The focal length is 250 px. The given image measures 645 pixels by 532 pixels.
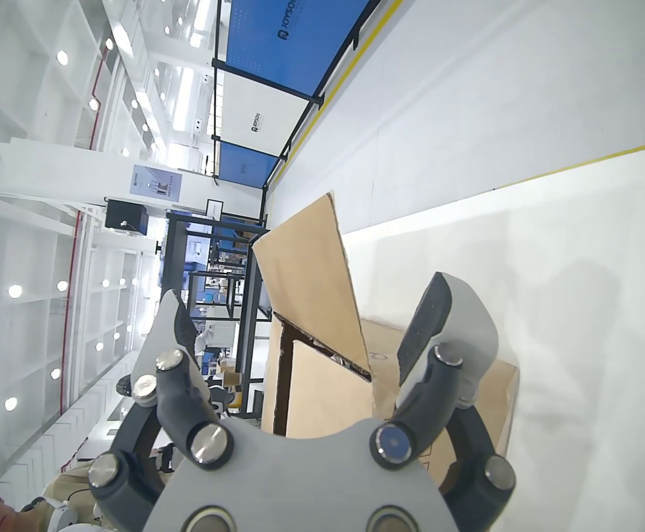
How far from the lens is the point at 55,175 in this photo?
9.741 ft

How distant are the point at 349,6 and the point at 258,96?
1.426 meters

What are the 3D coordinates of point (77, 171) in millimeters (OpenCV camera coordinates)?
(-3360, -1287, 3115)

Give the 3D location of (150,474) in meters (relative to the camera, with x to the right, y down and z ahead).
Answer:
(-0.047, 0.058, 0.063)

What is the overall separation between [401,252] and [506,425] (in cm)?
23.7

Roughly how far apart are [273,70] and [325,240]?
3.018 m

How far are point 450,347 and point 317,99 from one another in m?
3.240

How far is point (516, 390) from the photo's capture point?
218 millimetres

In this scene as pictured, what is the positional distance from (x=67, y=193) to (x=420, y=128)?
4.362 meters

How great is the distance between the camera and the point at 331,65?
7.628ft

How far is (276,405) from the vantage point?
338 mm

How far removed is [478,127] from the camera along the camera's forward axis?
98.4 centimetres

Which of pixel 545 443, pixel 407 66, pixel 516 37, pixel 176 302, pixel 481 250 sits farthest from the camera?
pixel 407 66

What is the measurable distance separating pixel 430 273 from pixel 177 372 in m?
0.313

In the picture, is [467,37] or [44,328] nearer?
[467,37]

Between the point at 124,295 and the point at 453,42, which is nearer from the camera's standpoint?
the point at 453,42

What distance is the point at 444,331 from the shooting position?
0.078m

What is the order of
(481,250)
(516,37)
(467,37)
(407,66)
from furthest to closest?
(407,66), (467,37), (516,37), (481,250)

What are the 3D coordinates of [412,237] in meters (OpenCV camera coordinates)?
(0.131, -0.035, 0.365)

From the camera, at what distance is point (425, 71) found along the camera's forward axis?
4.236 feet

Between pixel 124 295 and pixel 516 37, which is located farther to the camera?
pixel 124 295

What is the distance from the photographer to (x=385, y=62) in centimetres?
167.3

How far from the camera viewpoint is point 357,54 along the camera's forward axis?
2076 millimetres
